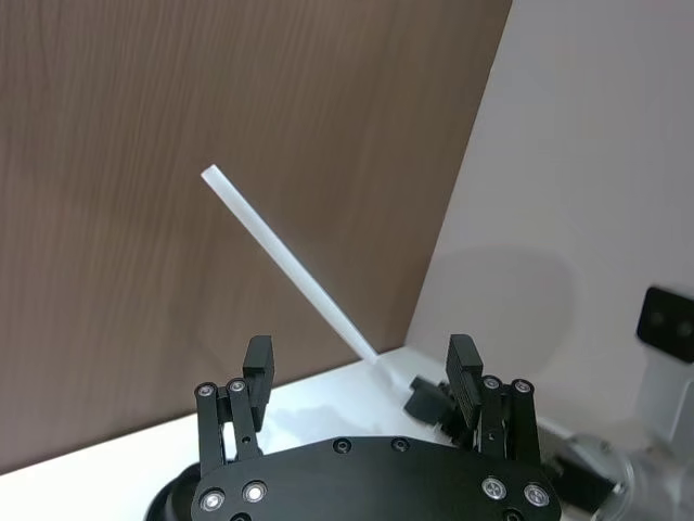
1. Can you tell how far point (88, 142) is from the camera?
29.8 cm
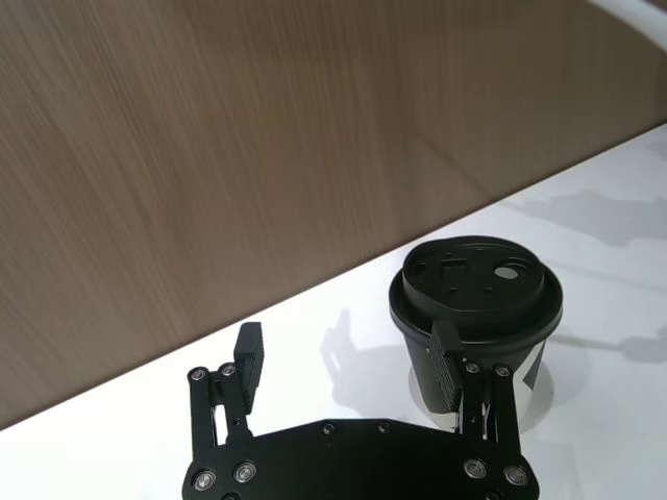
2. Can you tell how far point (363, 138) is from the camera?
39.0 cm
